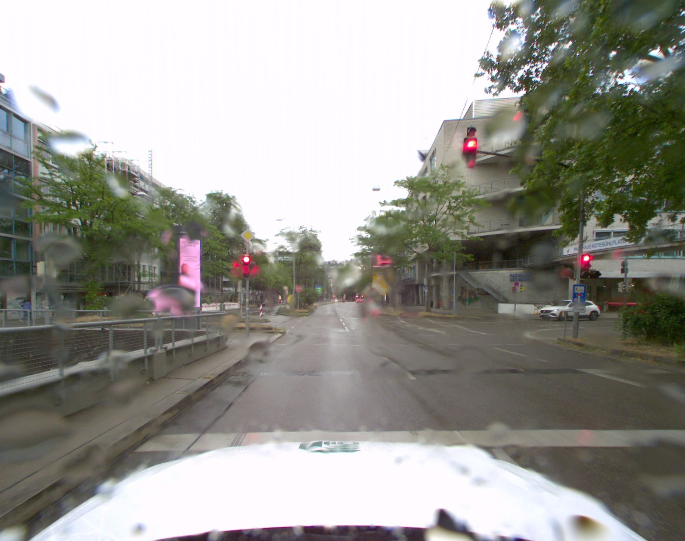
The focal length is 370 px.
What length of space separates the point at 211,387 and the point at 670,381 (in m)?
8.62

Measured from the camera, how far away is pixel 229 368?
7.89 meters

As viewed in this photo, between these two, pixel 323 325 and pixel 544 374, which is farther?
pixel 323 325

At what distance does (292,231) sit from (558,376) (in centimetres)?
4347

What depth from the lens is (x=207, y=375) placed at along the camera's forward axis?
6.78m

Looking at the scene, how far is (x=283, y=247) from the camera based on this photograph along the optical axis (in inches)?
1904

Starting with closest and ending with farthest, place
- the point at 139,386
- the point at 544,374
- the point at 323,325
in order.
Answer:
the point at 139,386
the point at 544,374
the point at 323,325

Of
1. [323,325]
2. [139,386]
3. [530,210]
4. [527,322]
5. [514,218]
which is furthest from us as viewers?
[514,218]

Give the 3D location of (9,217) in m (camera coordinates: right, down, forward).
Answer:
(-24.80, -3.88, 26.50)

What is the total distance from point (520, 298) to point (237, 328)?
33104 millimetres

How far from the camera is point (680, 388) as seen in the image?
6495mm

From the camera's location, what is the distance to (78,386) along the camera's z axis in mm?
4442

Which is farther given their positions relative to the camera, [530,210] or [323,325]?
[323,325]

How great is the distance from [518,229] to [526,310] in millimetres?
8362

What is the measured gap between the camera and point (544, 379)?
7156 millimetres

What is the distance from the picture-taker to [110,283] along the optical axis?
3890cm

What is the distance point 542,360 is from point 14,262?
3455 cm

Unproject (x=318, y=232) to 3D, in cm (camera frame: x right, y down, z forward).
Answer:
(-339, -493, 4975)

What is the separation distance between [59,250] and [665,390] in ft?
132

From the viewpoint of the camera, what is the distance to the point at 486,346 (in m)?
12.8

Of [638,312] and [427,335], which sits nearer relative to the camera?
[638,312]

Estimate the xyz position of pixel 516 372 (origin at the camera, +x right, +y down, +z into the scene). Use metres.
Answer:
(3.65, 2.15, 7.83)

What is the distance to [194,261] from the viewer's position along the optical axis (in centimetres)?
1773
